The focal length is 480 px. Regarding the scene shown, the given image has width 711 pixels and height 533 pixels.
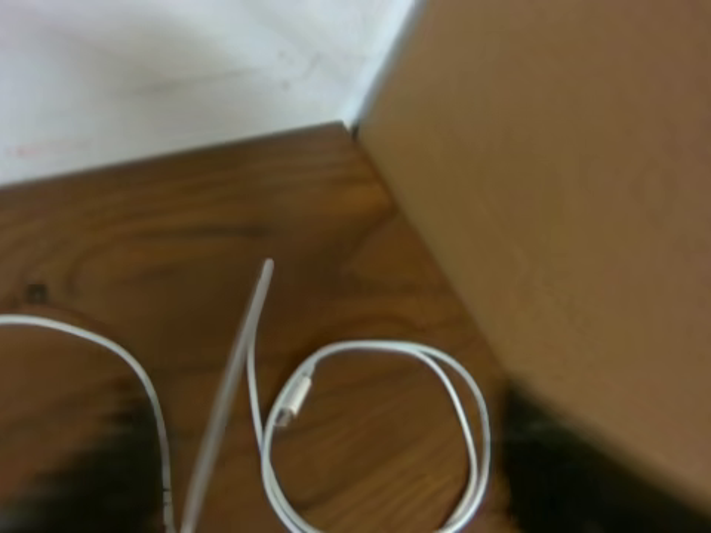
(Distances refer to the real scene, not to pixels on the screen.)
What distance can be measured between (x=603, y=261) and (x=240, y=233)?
0.568 feet

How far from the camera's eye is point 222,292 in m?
0.23

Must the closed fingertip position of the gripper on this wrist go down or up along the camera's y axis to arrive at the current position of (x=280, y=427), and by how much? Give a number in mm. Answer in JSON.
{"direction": "down", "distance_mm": 37}

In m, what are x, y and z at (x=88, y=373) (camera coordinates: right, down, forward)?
(-0.111, 0.045, 0.191)

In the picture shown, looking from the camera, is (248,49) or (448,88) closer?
(248,49)

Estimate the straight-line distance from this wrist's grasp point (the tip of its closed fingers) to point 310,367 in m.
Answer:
0.14

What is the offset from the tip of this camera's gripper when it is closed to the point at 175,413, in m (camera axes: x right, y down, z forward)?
(-0.068, 0.028, 0.102)

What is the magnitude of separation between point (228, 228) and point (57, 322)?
0.09 m

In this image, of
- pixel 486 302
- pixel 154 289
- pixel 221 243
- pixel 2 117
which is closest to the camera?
pixel 2 117

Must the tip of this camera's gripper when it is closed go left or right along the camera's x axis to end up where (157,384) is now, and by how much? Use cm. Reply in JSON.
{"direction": "left", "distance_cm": 7.7}

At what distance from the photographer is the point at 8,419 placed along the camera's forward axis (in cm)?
17.2

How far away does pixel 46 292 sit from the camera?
7.85 inches

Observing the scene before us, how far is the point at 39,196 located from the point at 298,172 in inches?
5.45

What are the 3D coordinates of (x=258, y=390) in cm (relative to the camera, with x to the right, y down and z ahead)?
(-4.4, 5.6, 21.4)

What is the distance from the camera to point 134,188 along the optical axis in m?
0.24

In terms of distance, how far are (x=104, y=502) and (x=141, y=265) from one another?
17.3 centimetres

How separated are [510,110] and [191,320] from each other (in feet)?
0.58

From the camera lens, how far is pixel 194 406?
20.1cm

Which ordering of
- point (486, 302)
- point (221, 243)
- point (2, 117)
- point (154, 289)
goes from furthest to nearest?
1. point (486, 302)
2. point (221, 243)
3. point (154, 289)
4. point (2, 117)

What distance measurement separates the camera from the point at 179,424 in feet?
0.64

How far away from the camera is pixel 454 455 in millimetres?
236

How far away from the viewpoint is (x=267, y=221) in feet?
0.86

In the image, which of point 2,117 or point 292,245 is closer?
point 2,117

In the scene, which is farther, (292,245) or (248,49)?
(292,245)

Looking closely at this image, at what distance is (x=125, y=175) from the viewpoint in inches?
9.47

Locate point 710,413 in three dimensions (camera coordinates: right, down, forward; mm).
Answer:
(144, 60, 208)

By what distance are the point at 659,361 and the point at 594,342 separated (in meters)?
0.03
